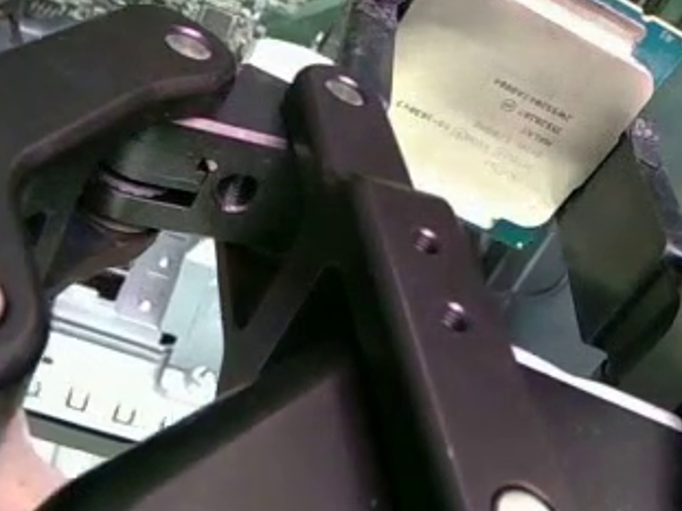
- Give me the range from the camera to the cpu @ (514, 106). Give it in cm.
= 14.5
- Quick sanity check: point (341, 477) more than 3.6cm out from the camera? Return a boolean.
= true
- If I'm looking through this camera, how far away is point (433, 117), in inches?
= 5.8
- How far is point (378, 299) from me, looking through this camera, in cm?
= 8.0
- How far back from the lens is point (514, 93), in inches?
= 5.7
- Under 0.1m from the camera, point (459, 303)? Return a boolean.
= true
